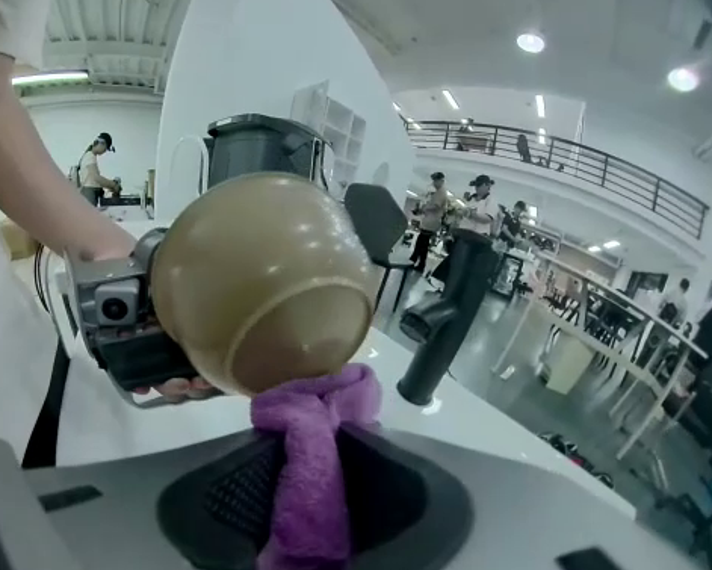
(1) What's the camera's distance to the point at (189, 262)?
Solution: 6.9 cm from the camera.
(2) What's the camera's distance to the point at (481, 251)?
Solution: 19.3 cm from the camera.
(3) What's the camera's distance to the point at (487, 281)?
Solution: 20.0 cm from the camera.
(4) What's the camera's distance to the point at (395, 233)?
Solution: 117.8 cm from the camera.
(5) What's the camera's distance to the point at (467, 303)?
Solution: 20.4 cm from the camera.
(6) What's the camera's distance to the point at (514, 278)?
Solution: 357.6 cm from the camera.
